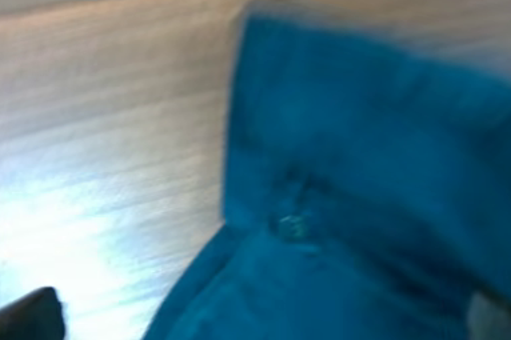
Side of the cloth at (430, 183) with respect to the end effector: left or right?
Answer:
right
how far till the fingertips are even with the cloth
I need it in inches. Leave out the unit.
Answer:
7.7
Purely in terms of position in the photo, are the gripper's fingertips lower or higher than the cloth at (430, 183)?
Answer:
lower
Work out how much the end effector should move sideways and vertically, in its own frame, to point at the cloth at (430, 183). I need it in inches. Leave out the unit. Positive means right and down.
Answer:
4.5, 3.1
